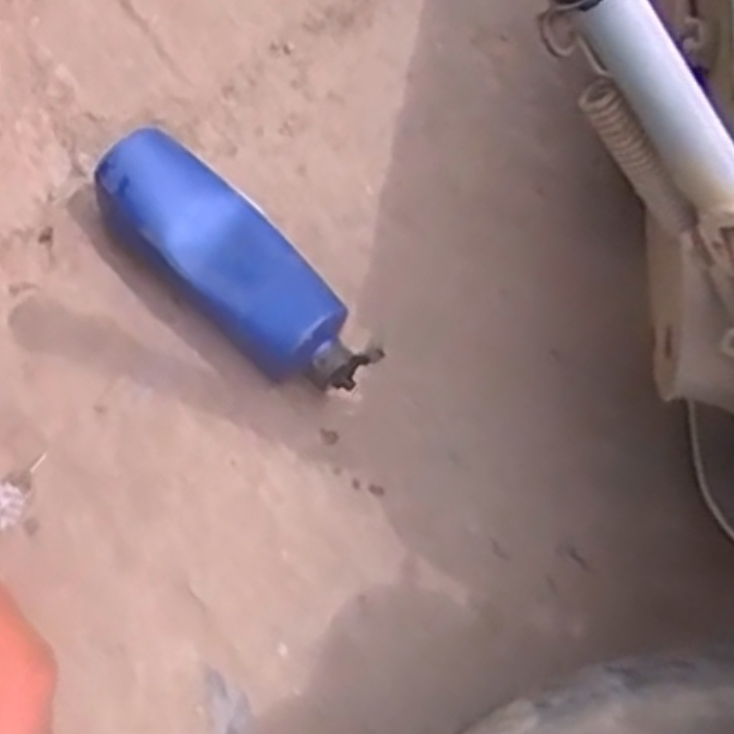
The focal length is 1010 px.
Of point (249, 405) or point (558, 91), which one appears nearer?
point (249, 405)

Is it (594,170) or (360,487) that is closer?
(360,487)

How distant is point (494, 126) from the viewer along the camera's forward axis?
29.86 inches

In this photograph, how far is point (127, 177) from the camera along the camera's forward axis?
605 mm

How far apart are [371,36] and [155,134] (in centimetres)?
22.3

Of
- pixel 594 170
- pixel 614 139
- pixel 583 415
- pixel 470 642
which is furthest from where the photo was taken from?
pixel 594 170

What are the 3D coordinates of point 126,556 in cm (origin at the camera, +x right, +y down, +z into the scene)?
(-13.5, 10.6, 56.8)

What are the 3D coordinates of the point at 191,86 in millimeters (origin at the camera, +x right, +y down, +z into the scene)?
(-126, -202, 708)

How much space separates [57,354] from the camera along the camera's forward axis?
61.5 centimetres

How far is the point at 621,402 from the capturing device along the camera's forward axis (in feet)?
2.139

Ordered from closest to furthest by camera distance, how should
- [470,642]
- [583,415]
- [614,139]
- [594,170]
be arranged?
[614,139] < [470,642] < [583,415] < [594,170]

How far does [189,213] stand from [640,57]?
334 millimetres

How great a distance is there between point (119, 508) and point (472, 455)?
21.2 centimetres

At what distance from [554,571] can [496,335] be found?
0.150 metres

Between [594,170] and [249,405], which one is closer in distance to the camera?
[249,405]

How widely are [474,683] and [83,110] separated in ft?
1.446

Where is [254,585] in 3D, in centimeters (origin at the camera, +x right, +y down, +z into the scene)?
(-6.3, 12.1, 57.6)

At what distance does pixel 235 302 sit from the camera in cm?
58.9

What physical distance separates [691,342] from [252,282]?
251 millimetres

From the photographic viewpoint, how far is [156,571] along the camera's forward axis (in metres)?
0.568

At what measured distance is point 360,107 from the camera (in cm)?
72.7

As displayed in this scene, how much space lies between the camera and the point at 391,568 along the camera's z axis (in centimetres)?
59.1

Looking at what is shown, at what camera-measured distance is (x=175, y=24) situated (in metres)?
0.717
